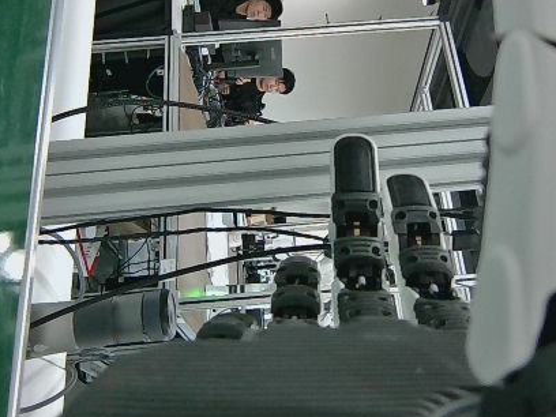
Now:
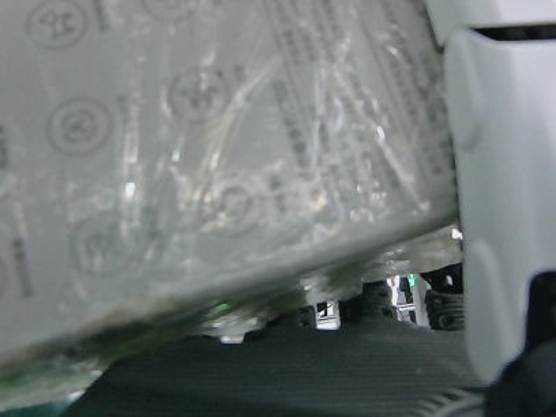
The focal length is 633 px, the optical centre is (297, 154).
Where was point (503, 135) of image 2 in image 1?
moved
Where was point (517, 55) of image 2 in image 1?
moved
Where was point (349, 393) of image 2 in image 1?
on the gripper
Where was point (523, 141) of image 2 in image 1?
moved
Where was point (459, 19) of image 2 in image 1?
moved
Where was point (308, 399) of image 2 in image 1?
on the gripper
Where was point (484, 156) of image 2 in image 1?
moved
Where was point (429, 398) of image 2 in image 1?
on the gripper
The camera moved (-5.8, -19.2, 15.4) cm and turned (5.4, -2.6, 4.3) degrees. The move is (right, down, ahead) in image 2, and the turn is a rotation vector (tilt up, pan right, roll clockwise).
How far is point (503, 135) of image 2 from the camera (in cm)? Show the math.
In image 1: it moved, so can't triangulate
Depth ≈ 10.8 cm
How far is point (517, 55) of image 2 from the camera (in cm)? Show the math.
In image 1: it moved, so can't triangulate
Depth ≈ 11.3 cm
